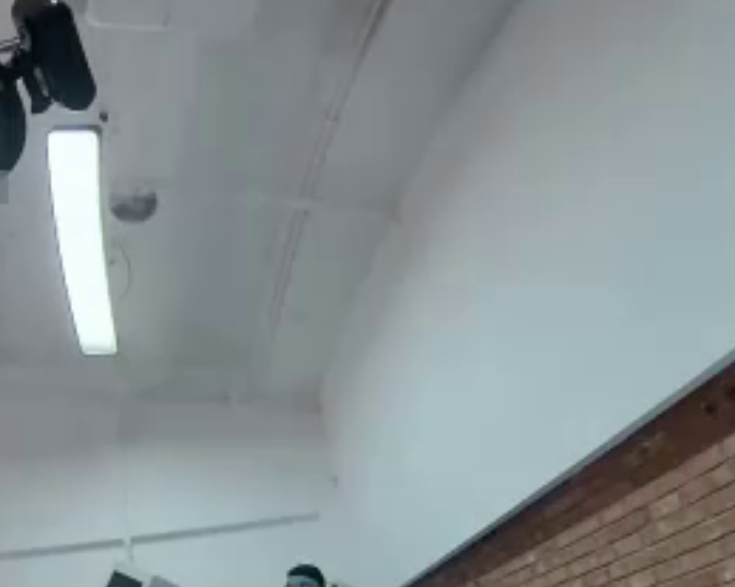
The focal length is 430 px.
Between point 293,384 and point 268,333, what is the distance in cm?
57.7

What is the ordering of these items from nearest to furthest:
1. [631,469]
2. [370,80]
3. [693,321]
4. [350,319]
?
[693,321]
[631,469]
[370,80]
[350,319]

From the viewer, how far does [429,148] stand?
2.335 m

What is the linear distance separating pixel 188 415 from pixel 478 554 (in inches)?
97.65

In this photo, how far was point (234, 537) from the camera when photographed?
8.482ft

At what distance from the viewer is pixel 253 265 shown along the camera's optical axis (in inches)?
107.52

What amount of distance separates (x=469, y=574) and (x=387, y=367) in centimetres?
121.9

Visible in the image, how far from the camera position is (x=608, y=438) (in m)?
1.024

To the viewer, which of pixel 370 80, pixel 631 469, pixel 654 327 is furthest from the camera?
pixel 370 80

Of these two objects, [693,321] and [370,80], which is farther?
[370,80]

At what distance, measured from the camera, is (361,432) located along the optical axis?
2690mm

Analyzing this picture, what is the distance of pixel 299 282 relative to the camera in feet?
9.358

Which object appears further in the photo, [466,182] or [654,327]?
[466,182]

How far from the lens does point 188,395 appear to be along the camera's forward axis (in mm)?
3326

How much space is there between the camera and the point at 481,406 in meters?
1.599

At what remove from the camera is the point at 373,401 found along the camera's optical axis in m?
2.576

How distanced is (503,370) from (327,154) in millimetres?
1475

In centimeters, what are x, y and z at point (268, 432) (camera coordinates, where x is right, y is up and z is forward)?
(-80.1, -102.6, 328.4)

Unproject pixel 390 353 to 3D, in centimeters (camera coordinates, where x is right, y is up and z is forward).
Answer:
(12.0, -32.3, 242.8)

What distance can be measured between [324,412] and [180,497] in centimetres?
127.6

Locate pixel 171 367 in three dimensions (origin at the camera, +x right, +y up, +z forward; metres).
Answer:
(-1.418, -0.454, 3.121)

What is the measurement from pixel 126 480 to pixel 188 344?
1.028m

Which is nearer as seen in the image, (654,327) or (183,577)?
(654,327)
